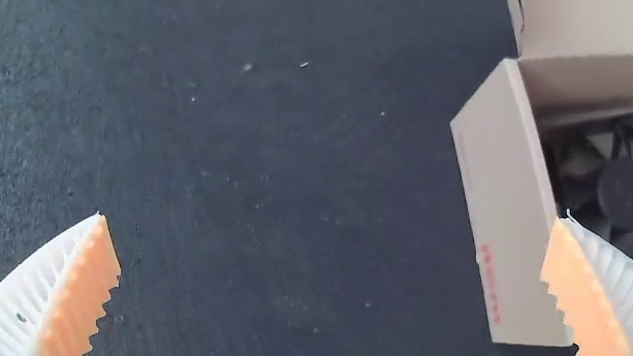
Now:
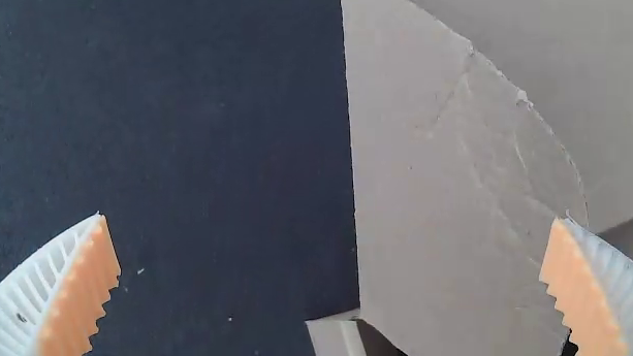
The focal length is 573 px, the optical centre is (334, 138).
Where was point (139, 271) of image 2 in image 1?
[304, 67]
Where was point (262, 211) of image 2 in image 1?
[417, 32]
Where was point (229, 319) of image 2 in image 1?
[382, 115]
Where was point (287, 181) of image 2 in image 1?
[438, 13]
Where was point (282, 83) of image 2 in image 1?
out of view
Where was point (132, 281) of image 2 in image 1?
[296, 74]
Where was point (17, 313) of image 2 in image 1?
on the gripper
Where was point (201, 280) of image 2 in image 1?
[360, 79]
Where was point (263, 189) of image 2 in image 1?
[418, 16]
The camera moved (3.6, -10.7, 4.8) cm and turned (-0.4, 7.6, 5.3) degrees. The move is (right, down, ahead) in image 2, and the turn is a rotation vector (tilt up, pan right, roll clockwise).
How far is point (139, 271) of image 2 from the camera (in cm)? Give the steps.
Same point in image 1: (304, 67)
Lens distortion: too large to triangulate
Depth ≈ 27.0 cm
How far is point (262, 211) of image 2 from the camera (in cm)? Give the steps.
Same point in image 1: (417, 32)
Lens distortion: small
With the camera's turn undone = (417, 32) rotated by (0.4, -7.6, -5.3) degrees = (330, 25)
Parallax in y = 25 - 211 = -186 px
Pixels from centre = 25 - 138 = -113 px
Depth = (focal length × move down - pixels from centre × move ahead) / parallax = (573 × (-10.7) - (-113) × 4.8) / (-186) = (-6131.1 - (-542.4)) / (-186) = -5588.7 / (-186) = 30.0 cm
